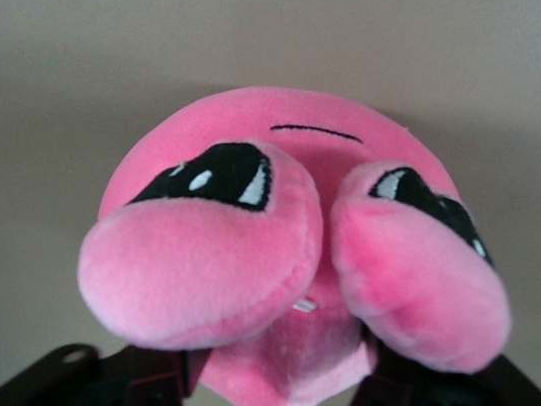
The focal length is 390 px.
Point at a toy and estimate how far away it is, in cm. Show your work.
Location: (278, 221)
Edge pixels: (80, 286), (463, 208)
Span in pixels = √((463 - 80)² + (286 - 208)²) = 391 px
Physical span ≈ 9.2 cm
Distance from the camera = focal length × physical span / span in pixels = 390 × 9.2 / 391 = 9.2 cm
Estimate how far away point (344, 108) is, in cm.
16.4
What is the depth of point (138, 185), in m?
0.159
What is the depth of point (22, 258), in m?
0.276
